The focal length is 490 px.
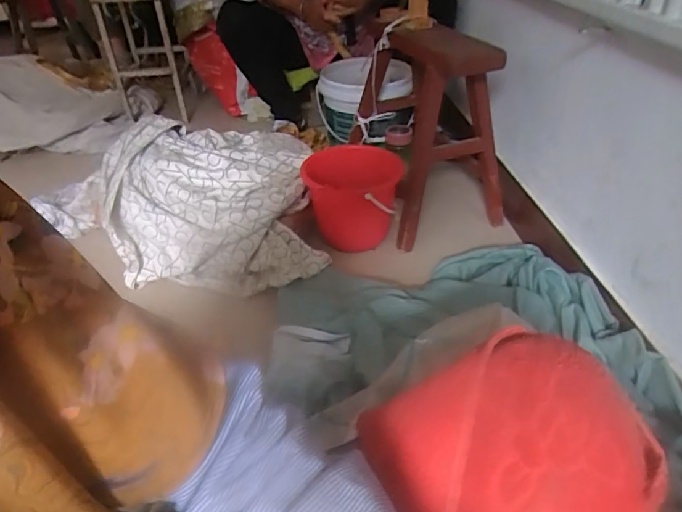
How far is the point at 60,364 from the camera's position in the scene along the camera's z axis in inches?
7.75

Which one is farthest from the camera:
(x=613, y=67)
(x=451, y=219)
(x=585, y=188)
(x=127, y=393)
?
(x=451, y=219)

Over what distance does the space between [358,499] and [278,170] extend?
0.927m

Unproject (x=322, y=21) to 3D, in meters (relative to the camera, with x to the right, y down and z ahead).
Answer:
(-0.051, -0.635, 1.326)

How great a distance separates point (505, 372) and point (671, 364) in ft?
1.783

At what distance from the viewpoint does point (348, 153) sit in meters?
1.132

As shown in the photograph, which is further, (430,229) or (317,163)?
(430,229)

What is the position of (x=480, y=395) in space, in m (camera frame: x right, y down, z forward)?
(0.092, 0.092, 0.323)

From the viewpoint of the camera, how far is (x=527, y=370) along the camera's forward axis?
0.325 metres

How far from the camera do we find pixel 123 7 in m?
1.704

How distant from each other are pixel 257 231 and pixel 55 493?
85.2 cm

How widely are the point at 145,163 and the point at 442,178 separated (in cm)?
80.3

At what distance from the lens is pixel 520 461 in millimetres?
300

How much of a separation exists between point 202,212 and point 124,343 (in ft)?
2.841

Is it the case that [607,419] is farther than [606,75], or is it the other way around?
[606,75]

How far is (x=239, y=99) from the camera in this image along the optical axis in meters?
1.715

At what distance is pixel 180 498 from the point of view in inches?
11.38

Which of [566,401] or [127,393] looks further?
[566,401]

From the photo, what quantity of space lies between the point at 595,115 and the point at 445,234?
49.7 cm

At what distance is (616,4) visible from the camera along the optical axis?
70.7 cm

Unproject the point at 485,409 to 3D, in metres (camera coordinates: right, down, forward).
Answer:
(0.093, 0.099, 0.315)

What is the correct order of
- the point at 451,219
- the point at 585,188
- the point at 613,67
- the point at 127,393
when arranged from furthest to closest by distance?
1. the point at 451,219
2. the point at 585,188
3. the point at 613,67
4. the point at 127,393

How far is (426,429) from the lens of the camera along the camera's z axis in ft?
1.046
